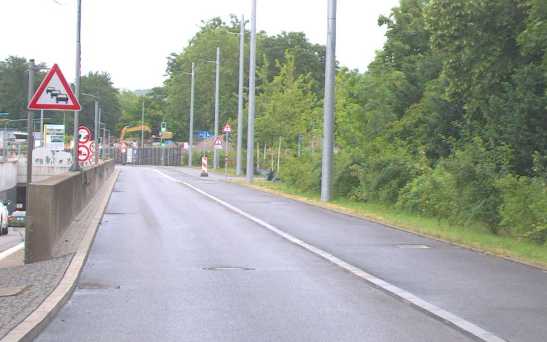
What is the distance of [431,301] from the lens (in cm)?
1799

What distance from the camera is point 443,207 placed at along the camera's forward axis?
1649 inches

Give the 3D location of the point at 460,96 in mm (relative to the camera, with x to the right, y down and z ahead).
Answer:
(6179, -2451, 55176)

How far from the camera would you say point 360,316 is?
16.8 m

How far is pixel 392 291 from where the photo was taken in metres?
19.5

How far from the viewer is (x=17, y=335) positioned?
46.0 feet

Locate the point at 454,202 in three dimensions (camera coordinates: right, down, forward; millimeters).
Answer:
(4321, 741, 39802)

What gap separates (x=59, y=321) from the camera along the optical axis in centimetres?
1536

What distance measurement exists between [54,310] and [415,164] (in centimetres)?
3162

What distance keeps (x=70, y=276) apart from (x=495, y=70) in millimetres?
29750

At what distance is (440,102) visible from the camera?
59113 millimetres

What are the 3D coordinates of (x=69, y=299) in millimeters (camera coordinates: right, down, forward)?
(-2137, 1338, 17624)

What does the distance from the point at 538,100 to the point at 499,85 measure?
5505mm

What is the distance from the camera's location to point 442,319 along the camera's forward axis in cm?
1612

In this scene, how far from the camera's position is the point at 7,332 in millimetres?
14276

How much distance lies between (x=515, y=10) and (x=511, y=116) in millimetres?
5595
